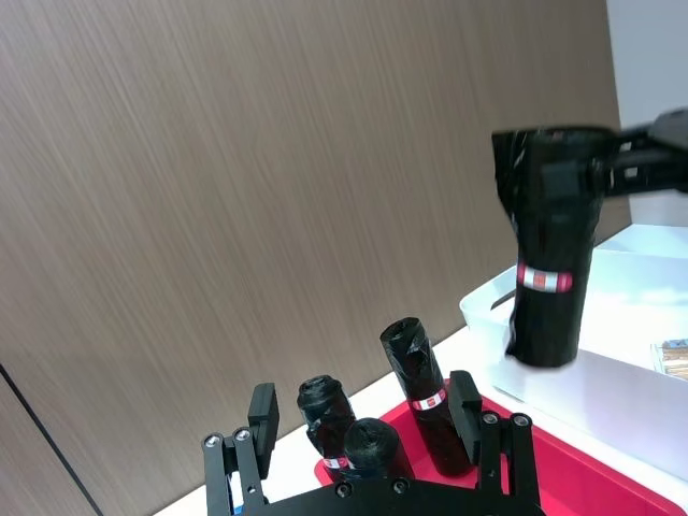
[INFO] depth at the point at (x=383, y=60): 0.56 meters
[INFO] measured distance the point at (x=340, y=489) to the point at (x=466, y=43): 0.65 meters
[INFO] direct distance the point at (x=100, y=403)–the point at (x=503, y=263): 0.61 meters
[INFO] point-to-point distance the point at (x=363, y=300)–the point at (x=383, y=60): 0.33 meters
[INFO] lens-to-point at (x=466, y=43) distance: 0.62 meters
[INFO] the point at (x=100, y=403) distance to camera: 0.47 meters
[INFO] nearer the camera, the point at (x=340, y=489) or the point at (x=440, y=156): the point at (x=340, y=489)
